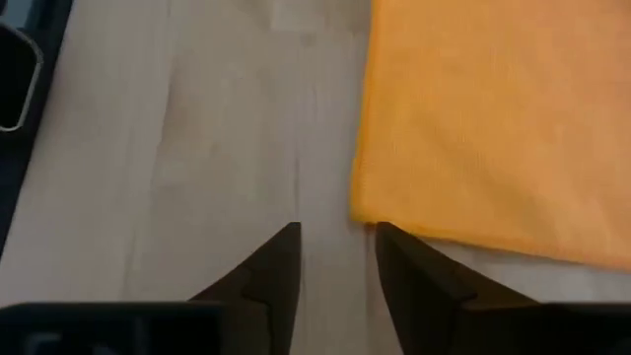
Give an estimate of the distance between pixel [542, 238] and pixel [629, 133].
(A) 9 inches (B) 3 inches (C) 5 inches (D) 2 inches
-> B
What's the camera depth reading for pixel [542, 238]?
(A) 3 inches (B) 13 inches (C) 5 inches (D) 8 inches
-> C
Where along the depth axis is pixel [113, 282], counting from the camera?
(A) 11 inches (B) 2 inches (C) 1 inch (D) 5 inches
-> D
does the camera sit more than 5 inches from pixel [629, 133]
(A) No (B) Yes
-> B
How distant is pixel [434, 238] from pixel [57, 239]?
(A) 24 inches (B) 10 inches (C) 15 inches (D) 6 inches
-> D
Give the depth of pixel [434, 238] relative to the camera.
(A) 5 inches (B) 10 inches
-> A
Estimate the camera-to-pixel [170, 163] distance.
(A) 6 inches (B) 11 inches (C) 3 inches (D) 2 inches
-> A
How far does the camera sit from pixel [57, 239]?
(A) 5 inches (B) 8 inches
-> A
